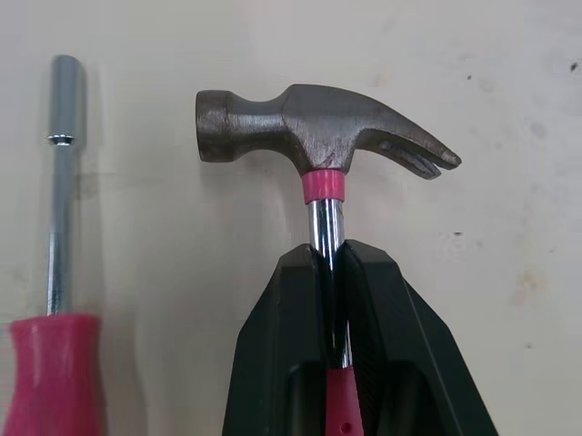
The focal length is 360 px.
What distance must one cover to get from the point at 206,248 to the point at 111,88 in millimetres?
72

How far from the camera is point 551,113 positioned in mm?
158

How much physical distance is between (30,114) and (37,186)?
0.094 feet

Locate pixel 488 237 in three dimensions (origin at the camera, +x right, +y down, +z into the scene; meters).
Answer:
(0.075, 0.007, 0.135)

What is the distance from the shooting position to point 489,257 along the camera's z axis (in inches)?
5.24

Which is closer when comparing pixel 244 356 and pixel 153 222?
pixel 244 356

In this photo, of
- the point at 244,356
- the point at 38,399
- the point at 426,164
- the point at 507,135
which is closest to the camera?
the point at 244,356

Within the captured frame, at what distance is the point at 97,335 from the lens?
0.103m

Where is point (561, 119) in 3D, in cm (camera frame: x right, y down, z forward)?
(12.1, -4.5, 15.7)

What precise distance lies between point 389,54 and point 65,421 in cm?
17.2

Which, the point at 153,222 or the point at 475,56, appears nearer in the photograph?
the point at 153,222

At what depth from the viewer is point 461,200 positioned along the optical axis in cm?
13.9

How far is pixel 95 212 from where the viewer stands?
117mm

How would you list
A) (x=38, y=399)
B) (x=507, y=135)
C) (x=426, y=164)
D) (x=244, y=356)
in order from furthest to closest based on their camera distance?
(x=507, y=135), (x=426, y=164), (x=38, y=399), (x=244, y=356)

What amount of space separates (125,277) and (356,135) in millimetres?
83

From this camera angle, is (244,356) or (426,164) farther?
(426,164)

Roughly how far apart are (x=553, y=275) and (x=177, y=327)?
0.137m

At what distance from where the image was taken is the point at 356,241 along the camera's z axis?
99 mm

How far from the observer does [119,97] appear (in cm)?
13.2

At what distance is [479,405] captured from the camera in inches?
2.15

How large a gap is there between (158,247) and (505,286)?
124 millimetres

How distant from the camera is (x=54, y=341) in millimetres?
95

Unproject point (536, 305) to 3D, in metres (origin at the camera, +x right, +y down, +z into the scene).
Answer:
(0.090, 0.032, 0.130)
